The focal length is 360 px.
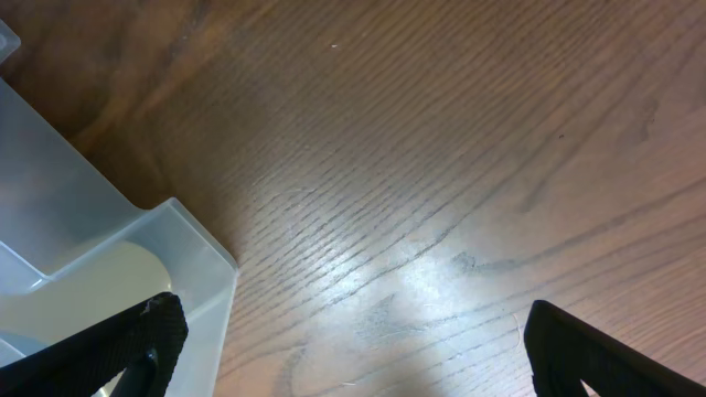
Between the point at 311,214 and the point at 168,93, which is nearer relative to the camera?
the point at 168,93

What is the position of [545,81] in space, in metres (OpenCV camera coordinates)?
(0.107, -0.063, 0.194)

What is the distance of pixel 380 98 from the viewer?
0.638 ft

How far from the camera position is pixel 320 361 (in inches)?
10.27

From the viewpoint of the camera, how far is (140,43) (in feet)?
0.587

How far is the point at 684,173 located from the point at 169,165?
0.309m

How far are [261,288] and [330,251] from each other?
0.053 metres

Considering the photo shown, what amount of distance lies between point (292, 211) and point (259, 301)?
7.1 centimetres

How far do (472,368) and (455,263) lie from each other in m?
0.098

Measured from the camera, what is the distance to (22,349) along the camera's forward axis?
0.242 meters

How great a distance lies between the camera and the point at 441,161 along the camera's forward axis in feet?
0.685

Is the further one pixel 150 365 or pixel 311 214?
pixel 311 214

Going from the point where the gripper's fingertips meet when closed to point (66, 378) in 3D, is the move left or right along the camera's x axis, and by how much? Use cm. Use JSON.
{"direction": "left", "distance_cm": 4.8}

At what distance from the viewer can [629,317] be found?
0.846ft

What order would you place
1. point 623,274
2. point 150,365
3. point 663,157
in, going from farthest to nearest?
point 623,274
point 663,157
point 150,365

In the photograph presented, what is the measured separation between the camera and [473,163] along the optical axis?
8.27 inches

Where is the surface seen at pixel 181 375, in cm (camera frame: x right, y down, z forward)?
(-12.3, 13.0, 25.9)

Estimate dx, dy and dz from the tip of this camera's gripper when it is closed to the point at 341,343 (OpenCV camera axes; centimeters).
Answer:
(-0.6, 7.0, 16.1)

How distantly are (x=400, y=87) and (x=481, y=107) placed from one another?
4.7 centimetres

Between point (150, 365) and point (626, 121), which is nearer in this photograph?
point (150, 365)

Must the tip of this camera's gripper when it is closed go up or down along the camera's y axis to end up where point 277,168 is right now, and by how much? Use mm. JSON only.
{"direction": "up", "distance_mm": 51}

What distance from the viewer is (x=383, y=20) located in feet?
0.591

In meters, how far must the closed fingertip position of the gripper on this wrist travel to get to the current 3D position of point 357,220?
0.127

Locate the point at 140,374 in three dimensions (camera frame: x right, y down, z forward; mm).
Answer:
(-49, 42, 83)

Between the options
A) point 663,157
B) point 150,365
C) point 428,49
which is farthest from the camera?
point 663,157

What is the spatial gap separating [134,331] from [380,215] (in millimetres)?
159

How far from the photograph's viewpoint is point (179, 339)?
0.310 feet
